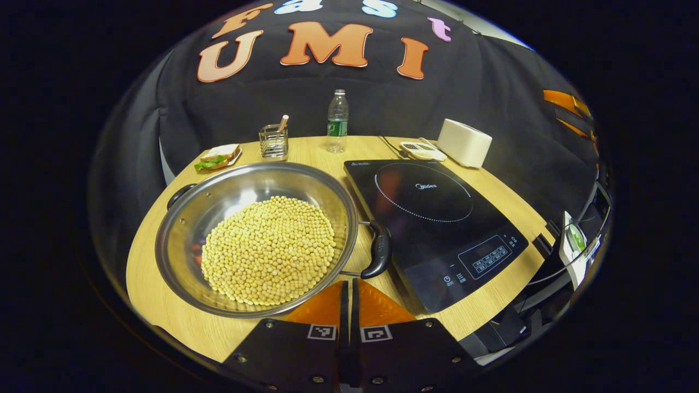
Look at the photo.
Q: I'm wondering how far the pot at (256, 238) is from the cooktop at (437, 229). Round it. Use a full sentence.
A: Taking depth into account, the cooktop at (437, 229) and the pot at (256, 238) are 26 cm apart.
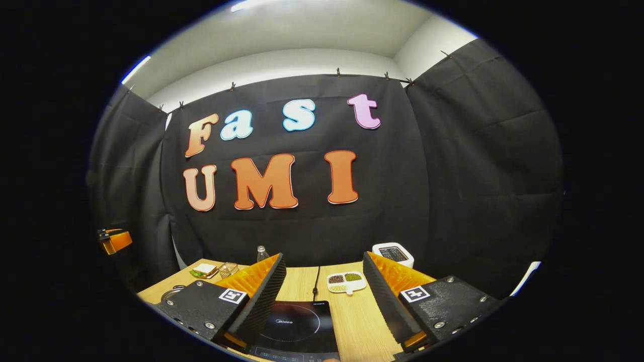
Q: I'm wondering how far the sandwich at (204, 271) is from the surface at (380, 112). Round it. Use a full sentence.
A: Taking depth into account, the surface at (380, 112) and the sandwich at (204, 271) are 147 cm apart.
